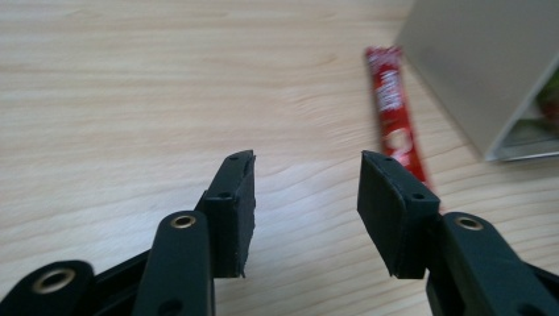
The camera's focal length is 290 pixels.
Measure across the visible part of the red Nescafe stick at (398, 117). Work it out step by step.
Actual span ≈ 1.7 cm
Edge pixels: (380, 121), (408, 115)
Span in pixels = √((408 − 380)² + (121 − 115)²) = 29 px
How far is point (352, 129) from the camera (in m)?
0.180
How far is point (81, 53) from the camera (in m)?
0.180
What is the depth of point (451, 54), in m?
0.191
